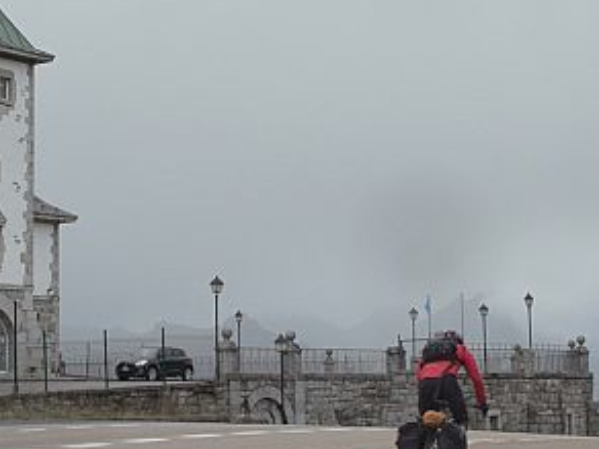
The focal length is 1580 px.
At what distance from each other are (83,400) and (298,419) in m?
15.7

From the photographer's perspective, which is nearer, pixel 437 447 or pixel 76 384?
pixel 437 447

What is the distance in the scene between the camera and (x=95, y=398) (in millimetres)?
43516

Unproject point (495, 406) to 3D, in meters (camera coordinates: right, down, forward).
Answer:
(7.34, 6.88, 61.22)

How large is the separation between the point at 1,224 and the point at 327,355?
1310 centimetres

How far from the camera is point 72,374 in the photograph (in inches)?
2467

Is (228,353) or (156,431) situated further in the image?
(228,353)

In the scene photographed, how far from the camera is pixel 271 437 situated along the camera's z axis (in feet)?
79.6

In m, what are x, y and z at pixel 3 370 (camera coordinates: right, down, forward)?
(-10.70, 5.29, 56.84)

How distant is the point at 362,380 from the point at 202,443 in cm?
3811

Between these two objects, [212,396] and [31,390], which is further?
[212,396]

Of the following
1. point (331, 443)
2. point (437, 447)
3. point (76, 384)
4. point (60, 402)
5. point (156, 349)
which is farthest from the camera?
point (156, 349)

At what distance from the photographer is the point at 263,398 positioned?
56181 mm

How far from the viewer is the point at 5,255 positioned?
5873cm

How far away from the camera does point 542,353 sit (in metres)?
65.2

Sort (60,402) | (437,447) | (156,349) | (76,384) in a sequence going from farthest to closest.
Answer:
(156,349)
(76,384)
(60,402)
(437,447)

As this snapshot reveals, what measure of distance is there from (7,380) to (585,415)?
83.0ft

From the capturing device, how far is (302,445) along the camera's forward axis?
72.3 feet

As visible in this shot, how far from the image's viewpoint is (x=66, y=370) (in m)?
62.0

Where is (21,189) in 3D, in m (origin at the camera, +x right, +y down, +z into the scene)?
(-10.55, -1.31, 59.66)

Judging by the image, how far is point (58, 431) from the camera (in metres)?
26.2

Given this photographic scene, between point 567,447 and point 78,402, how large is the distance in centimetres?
2149

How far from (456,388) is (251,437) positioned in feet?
35.3
